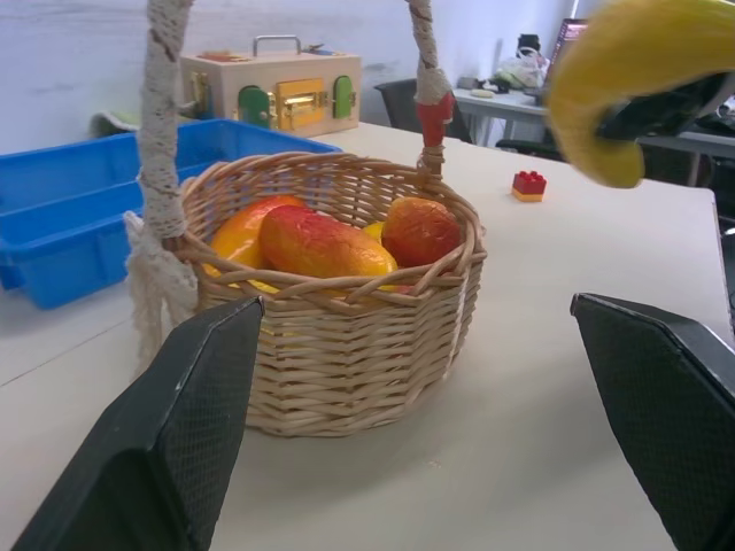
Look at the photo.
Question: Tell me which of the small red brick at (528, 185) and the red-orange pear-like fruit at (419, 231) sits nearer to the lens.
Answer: The red-orange pear-like fruit.

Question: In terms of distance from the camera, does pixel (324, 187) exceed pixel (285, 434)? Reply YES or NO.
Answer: YES.

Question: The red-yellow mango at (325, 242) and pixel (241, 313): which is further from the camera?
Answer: The red-yellow mango at (325, 242).

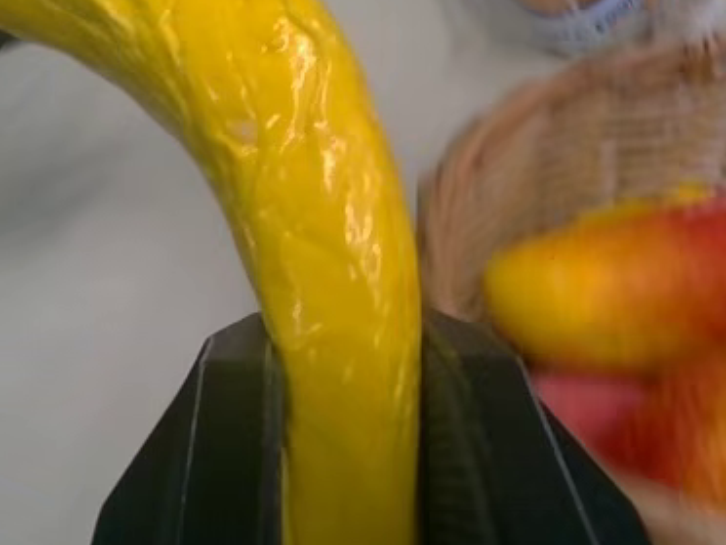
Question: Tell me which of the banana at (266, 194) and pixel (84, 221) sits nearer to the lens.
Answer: The banana at (266, 194).

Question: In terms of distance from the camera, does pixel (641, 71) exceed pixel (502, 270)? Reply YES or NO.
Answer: YES.

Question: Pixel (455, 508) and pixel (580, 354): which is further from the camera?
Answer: Pixel (580, 354).

